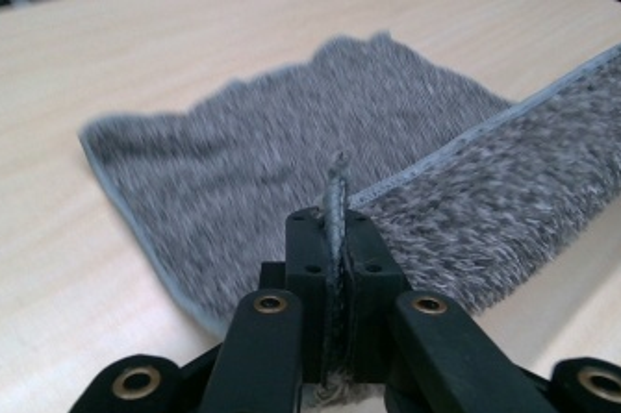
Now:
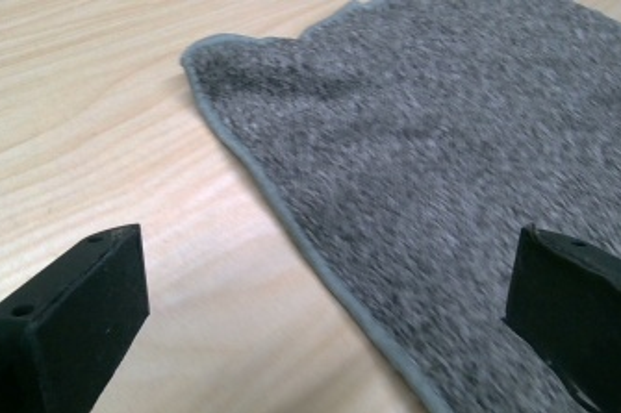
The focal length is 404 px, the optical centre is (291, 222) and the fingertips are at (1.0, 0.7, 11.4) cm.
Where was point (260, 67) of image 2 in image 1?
[144, 137]
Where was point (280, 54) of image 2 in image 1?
[163, 126]
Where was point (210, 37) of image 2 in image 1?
[101, 117]
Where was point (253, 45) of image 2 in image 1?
[140, 120]
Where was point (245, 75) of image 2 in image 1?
[132, 145]
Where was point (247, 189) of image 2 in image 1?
[126, 237]
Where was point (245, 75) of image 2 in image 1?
[132, 145]
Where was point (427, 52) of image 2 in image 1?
[294, 114]
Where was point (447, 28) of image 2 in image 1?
[315, 93]
